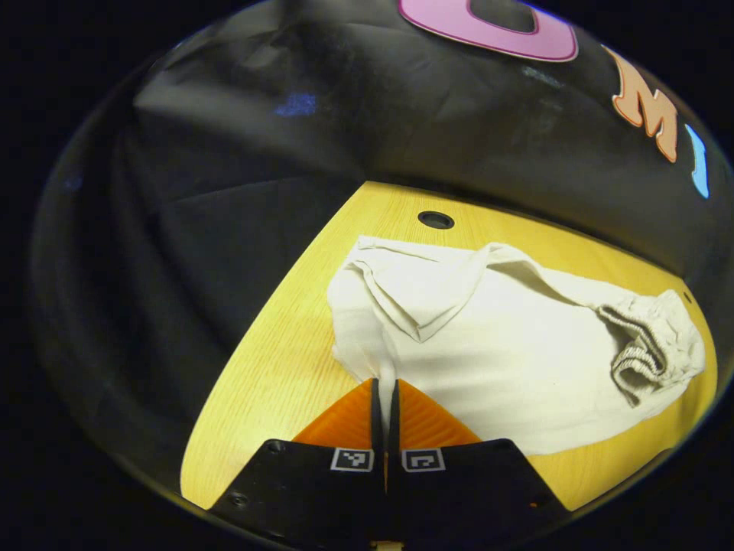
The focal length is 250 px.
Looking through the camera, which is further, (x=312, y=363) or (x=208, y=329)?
(x=208, y=329)

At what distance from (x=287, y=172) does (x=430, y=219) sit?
239 millimetres

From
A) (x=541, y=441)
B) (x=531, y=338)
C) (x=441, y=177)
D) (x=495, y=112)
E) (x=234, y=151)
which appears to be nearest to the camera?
(x=541, y=441)

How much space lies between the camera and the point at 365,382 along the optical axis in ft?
0.418

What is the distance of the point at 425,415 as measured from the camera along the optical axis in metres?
0.093

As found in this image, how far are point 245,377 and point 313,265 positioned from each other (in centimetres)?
13.4

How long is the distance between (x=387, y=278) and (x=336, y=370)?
9.9cm

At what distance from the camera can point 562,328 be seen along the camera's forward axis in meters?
0.162

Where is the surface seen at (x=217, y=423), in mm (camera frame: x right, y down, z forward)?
(-102, 108, 109)

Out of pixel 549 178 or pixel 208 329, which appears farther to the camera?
pixel 208 329

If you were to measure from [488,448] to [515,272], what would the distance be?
19.9 centimetres

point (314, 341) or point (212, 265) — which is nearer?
point (314, 341)

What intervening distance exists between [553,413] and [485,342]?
0.277ft

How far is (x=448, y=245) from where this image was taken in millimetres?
277

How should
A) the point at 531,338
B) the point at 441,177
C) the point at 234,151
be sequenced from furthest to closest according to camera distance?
1. the point at 441,177
2. the point at 234,151
3. the point at 531,338

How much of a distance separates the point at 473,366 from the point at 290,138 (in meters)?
0.404

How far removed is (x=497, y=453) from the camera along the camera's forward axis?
52 mm

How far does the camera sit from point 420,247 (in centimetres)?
24.4

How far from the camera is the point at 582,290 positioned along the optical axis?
0.650 feet

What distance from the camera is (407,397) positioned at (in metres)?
0.110

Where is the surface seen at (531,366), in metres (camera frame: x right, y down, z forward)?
(0.118, 0.076, 0.138)

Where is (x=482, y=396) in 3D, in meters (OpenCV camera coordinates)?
(0.071, 0.087, 0.125)

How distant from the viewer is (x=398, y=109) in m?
0.276
